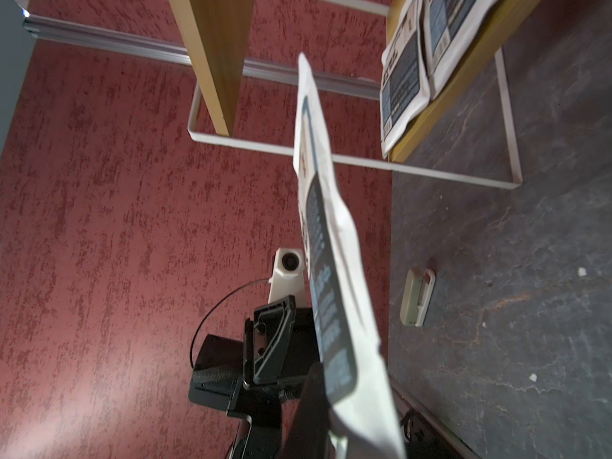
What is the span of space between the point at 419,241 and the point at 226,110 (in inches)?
17.13

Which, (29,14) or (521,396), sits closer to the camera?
(521,396)

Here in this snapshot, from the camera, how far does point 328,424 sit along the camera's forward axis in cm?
7.4

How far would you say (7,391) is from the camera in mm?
663

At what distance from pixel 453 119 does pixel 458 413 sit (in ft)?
1.404

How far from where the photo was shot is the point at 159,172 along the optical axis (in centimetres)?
74.5

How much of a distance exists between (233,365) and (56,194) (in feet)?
2.172

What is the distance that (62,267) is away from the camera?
2.299 feet

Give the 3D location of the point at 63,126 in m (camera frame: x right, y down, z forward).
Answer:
(-0.587, -0.237, 0.742)

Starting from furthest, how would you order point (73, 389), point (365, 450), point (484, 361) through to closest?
point (73, 389) → point (484, 361) → point (365, 450)

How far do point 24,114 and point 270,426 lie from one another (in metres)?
0.885

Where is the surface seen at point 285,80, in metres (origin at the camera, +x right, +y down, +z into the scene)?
(-0.055, -0.401, 0.799)

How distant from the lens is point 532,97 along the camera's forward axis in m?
0.292

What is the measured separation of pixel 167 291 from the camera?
70.9cm

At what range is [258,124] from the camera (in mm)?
784

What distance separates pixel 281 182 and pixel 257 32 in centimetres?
34.7

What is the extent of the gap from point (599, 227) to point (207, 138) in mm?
354

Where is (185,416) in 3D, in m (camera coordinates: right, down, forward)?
(-0.267, 0.394, 0.678)

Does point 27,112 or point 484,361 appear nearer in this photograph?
point 484,361

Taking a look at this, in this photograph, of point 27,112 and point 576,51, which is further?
point 27,112

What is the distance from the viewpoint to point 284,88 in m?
0.804

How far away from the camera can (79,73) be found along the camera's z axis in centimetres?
76.3

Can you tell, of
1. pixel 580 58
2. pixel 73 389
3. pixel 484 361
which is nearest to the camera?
pixel 580 58
